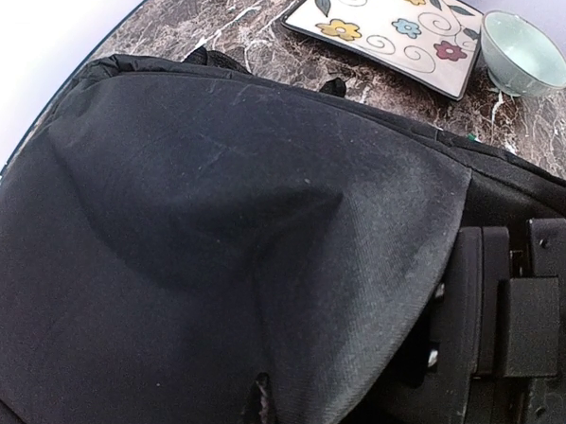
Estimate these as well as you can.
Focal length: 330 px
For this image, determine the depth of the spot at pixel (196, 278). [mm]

159 mm

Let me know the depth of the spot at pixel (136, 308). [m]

0.16 m

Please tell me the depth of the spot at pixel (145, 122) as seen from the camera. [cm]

18 cm

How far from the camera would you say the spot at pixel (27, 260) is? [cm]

16 cm

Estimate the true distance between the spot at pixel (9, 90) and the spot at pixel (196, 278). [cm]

35 cm

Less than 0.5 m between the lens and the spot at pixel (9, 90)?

Yes

